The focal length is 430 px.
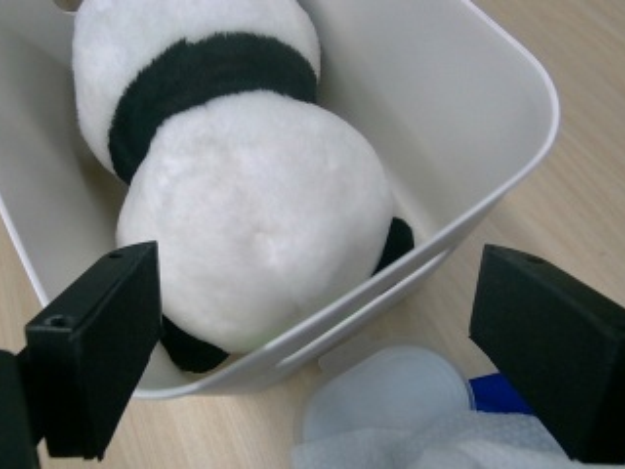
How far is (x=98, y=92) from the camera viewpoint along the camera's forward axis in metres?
0.20

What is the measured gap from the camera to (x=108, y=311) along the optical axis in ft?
0.23

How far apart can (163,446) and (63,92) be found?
9.07 inches

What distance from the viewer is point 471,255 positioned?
282mm

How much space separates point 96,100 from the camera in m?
0.21

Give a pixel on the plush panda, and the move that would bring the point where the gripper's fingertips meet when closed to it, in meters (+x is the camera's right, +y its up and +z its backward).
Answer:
(239, 170), offset (-0.029, 0.032, -0.058)

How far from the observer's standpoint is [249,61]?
19.7 cm

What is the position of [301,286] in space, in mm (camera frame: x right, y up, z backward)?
(-5, -21, -170)

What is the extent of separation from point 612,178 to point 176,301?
293 mm

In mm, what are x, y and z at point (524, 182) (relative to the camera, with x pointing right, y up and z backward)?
(143, 35, -302)

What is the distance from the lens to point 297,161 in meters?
0.17

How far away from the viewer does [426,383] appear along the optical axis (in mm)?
212

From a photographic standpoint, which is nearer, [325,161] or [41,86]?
[325,161]

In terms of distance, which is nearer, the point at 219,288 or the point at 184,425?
the point at 219,288

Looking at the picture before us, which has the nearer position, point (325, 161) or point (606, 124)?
point (325, 161)

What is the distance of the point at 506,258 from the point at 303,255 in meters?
0.09

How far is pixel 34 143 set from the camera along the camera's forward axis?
0.21 metres

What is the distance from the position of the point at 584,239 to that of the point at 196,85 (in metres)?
0.26
